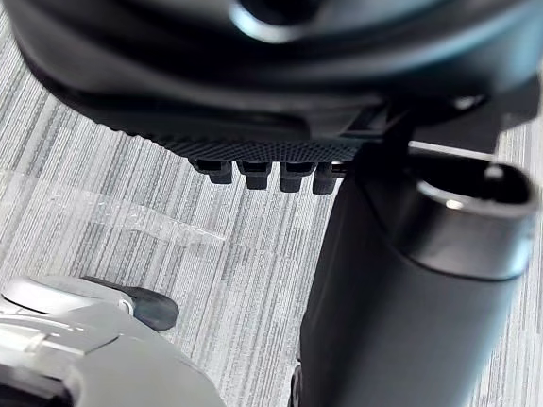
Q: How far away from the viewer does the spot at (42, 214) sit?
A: 51.1 centimetres
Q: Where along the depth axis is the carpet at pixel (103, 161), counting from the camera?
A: 54.5 centimetres
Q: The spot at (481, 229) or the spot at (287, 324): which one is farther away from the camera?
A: the spot at (287, 324)
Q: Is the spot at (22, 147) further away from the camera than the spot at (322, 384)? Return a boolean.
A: true
